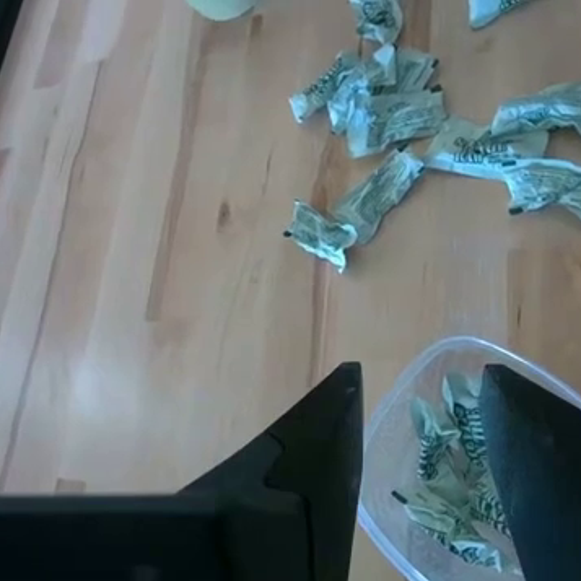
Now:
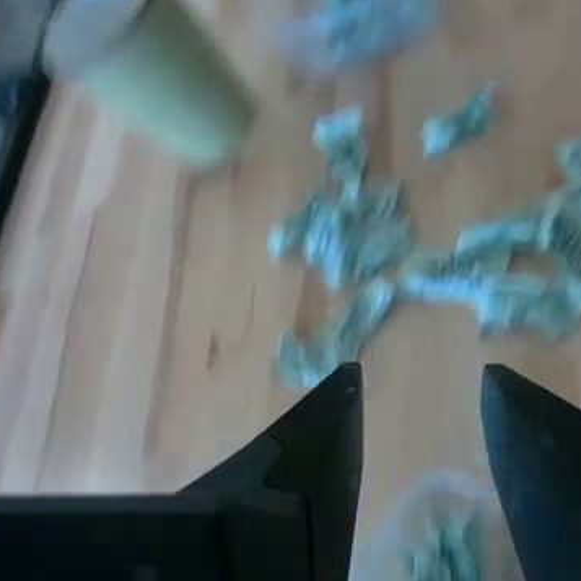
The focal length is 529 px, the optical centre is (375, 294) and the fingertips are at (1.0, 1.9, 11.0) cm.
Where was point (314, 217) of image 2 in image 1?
[341, 81]
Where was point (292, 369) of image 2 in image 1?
[306, 240]
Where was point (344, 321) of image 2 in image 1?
[365, 194]
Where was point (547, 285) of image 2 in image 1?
out of view
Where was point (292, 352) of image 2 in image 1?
[307, 222]
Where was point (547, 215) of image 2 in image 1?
out of view
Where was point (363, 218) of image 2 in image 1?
[395, 86]
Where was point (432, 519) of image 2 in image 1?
[446, 379]
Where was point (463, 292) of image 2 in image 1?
[494, 172]
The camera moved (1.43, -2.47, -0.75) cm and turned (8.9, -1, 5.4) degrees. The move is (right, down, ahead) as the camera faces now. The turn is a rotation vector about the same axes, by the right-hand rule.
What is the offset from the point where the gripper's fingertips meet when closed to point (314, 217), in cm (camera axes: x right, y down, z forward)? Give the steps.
Match in image 1: (341, 81)
Lens distortion: small
Without the rotation = (341, 81) rotated by (-8.9, 1, -5.4) degrees = (336, 175)
Disparity in y = 175 − 217 = -42 px
Pixels from centre = 175 − 294 = -119 px
Depth = (focal length × move down − pixels from centre × move ahead) / disparity = (529 × (-2.47) − (-119) × (-0.75)) / (-42) = (-1306.63 − 89.25) / (-42) = -1395.88 / (-42) = 33.2 cm
Right of the camera = (x − centre x) × depth / focal length = (314 − 375) × 33.2 / 529 = -3.8 cm
Down from the camera = (y − centre y) × depth / focal length = (217 − 294) × 33.2 / 529 = -4.8 cm
Offset = (right, down, depth) − fingertips = (-3.8, -4.8, 33.2) − (1.0, 1.9, 11.0) = (-4.8, -6.7, 22.2) cm
Would closing now pinch that exact spot? no
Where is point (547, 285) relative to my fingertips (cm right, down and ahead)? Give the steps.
Match in image 1: out of view, so can't triangulate
Estimated depth ≈ 25.0 cm
Right of the camera = (x − centre x) × depth / focal length = (547 − 375) × 25.0 / 529 = 8.1 cm
Down from the camera = (y − centre y) × depth / focal length = (285 − 294) × 25.0 / 529 = -0.4 cm
Offset = (right, down, depth) − fingertips = (8.1, -0.4, 25.0) − (1.0, 1.9, 11.0) = (7.1, -2.3, 14.0) cm
Would closing now pinch that exact spot? no
